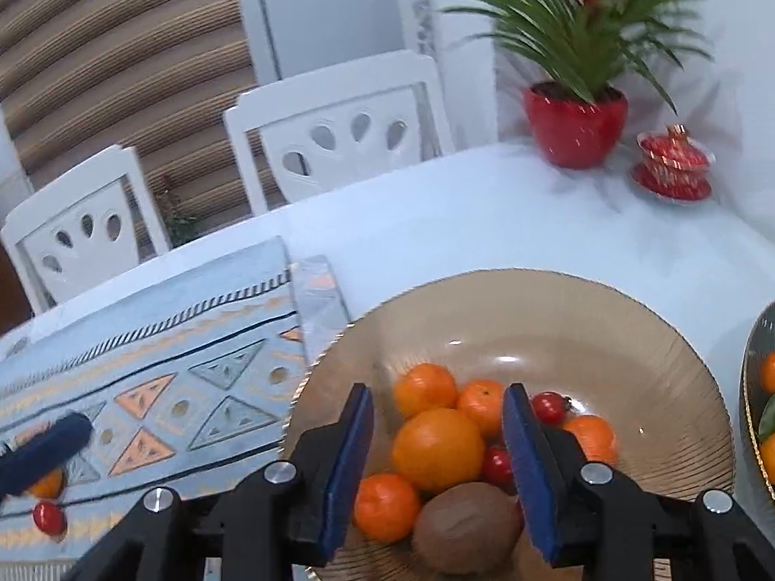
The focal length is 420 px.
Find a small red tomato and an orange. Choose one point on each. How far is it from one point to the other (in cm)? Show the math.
Small red tomato: at (548, 405), depth: about 27.2 cm
Orange: at (440, 444), depth: about 23.5 cm
Difference across the image: about 7.6 cm
Depth difference = 27.2 - 23.5 = 3.7 cm
Straight-line distance = sqrt(difference across the image^2 + depth difference^2) = sqrt(7.6^2 + 3.7^2) = 8.5 cm
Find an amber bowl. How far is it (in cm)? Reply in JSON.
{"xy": [541, 329], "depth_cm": 31.0}
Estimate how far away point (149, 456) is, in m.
0.28
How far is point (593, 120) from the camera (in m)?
0.50
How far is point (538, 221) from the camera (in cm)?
49.1
